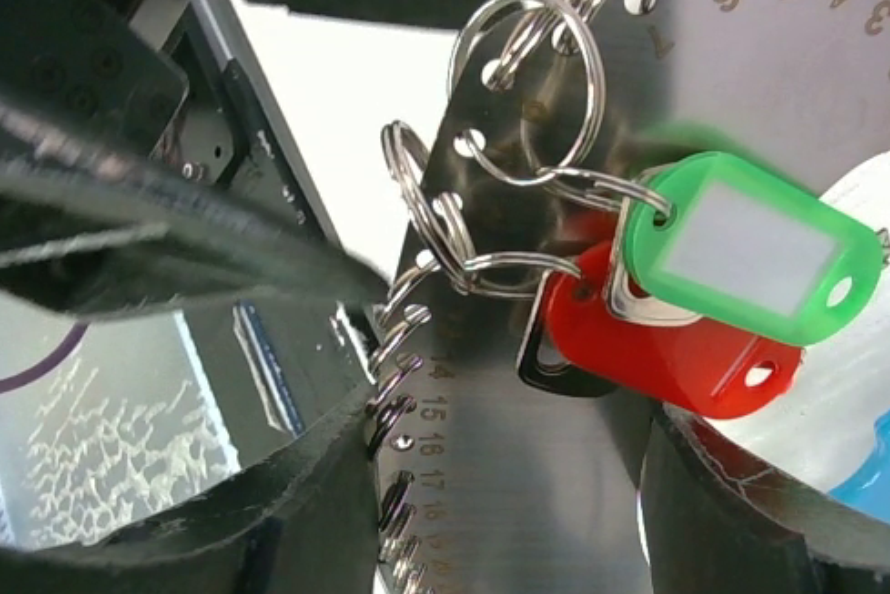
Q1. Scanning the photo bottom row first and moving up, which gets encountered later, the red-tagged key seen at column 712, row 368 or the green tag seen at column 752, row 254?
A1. the green tag

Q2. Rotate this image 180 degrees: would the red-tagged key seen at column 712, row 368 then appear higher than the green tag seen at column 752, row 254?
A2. yes

